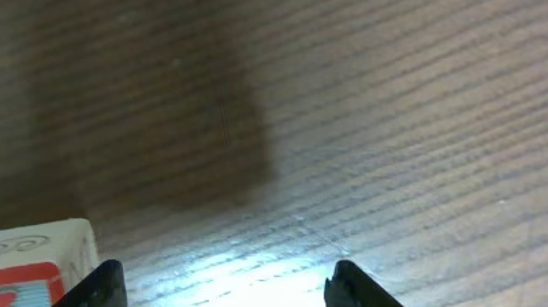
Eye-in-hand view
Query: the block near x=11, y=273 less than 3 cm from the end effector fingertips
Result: No.
